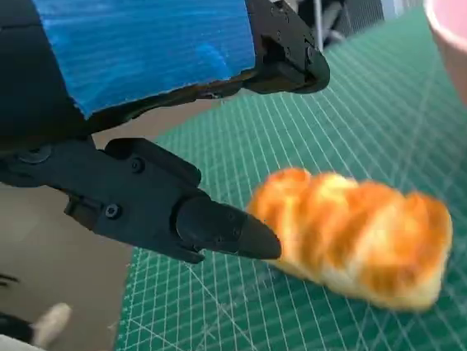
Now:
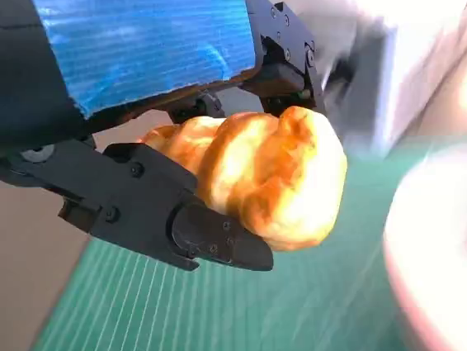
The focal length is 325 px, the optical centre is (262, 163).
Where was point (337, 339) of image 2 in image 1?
[426, 166]
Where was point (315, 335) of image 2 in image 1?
[401, 171]
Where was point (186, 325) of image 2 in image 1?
hidden
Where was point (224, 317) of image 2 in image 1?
hidden
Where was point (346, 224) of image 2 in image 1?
[398, 72]
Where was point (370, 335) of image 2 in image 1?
[462, 151]
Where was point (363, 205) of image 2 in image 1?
[411, 50]
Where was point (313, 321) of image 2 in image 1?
[394, 161]
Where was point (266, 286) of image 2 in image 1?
[334, 152]
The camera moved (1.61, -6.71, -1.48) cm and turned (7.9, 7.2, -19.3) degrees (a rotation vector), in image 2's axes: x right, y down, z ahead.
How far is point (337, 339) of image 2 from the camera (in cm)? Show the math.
In image 1: (426, 166)
Lens distortion: small
With the camera's turn undone = (426, 166) rotated by (-7.9, -7.2, 19.3) degrees = (364, 255)
Parallax in y = 255 − 339 = -84 px
Pixels from centre = 255 − 163 = 92 px
Depth = (focal length × move down − pixels from centre × move ahead) ÷ parallax = (325 × (-6.71) − 92 × (-1.48)) ÷ (-84) = (-2180.75 − (-136.16)) ÷ (-84) = -2044.59 ÷ (-84) = 24.3 cm
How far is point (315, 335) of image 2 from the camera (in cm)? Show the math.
In image 1: (401, 171)
Lens distortion: small
With the camera's turn undone = (401, 171) rotated by (-7.9, -7.2, 19.3) degrees = (341, 252)
Parallax in y = 252 − 335 = -83 px
Pixels from centre = 252 − 163 = 89 px
Depth = (focal length × move down − pixels from centre × move ahead) ÷ parallax = (325 × (-6.71) − 89 × (-1.48)) ÷ (-83) = (-2180.75 − (-131.72)) ÷ (-83) = -2049.03 ÷ (-83) = 24.7 cm
